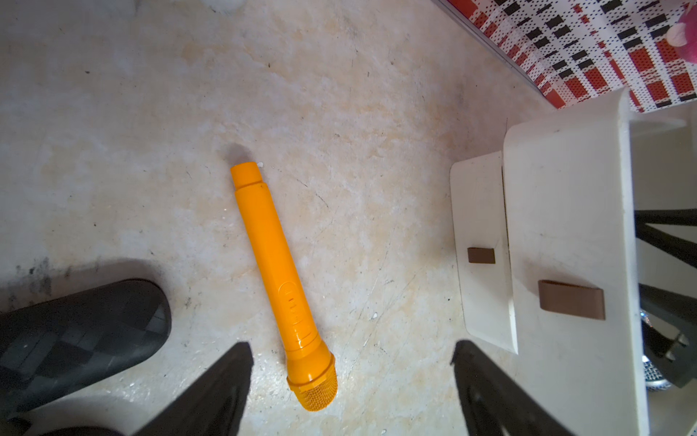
how much further forward from the fingertips to the orange microphone located at x=277, y=272
Report lengths in inches. Just the number. -> 4.7
Would a move to the left bring the gripper in line with the black case located at x=83, y=324? -> yes
Left or right of the gripper: the orange microphone located at x=277, y=272? -> left
Robot, how far forward along the gripper's pointing direction is the black case located at x=83, y=324 from your fingertips? Report lengths in inches. Just the number. -> 2.1
